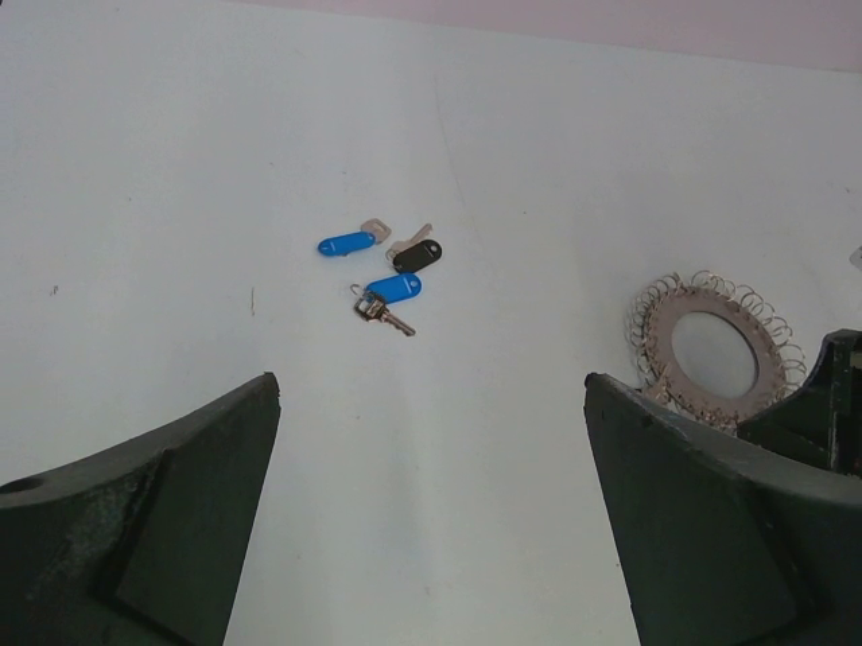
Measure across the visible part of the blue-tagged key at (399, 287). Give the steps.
Physical span ~ 3.8 cm
Opposite edges: (376, 294), (420, 282)
Span in pixels = sqrt((420 - 376)**2 + (294 - 282)**2) = 46 px
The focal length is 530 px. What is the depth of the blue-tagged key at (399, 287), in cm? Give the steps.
Distance from the camera = focal length * physical span / span in pixels = 530 * 3.8 / 46 = 43.8 cm
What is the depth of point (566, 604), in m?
0.35
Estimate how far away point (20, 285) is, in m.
0.37
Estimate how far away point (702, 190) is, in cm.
57.2
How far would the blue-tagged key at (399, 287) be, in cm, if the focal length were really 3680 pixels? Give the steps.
Distance from the camera = focal length * physical span / span in pixels = 3680 * 3.8 / 46 = 304.0 cm
